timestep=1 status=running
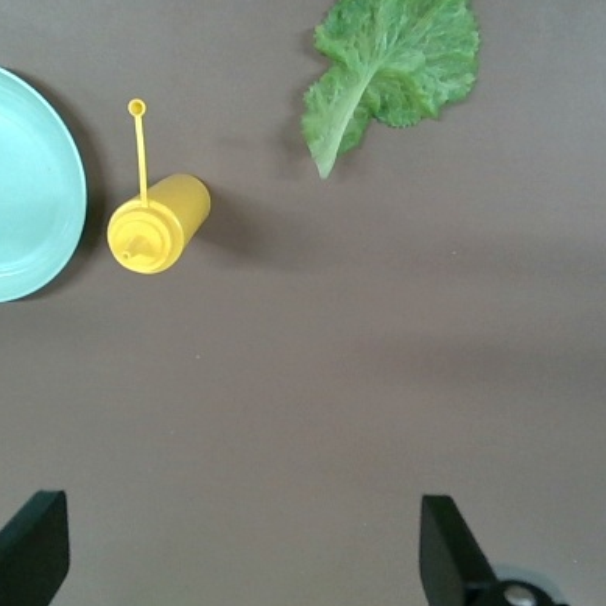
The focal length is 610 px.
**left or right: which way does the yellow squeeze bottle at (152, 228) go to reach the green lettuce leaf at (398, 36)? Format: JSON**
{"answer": "right"}

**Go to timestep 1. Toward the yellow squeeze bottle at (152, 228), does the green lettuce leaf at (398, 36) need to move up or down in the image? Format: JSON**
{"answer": "down"}

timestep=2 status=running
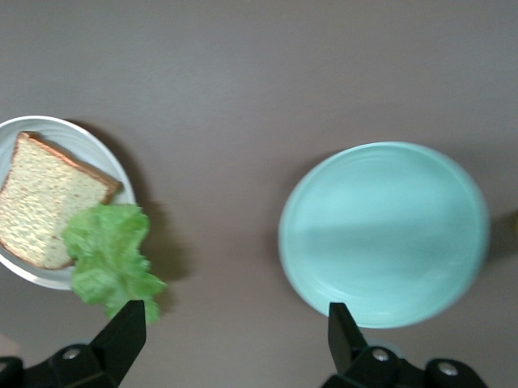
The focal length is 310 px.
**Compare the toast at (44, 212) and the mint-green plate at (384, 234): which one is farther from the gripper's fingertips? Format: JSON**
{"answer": "toast"}

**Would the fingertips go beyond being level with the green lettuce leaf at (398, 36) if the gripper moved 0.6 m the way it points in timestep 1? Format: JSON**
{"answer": true}

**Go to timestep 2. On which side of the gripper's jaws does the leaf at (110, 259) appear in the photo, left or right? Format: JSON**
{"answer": "left"}

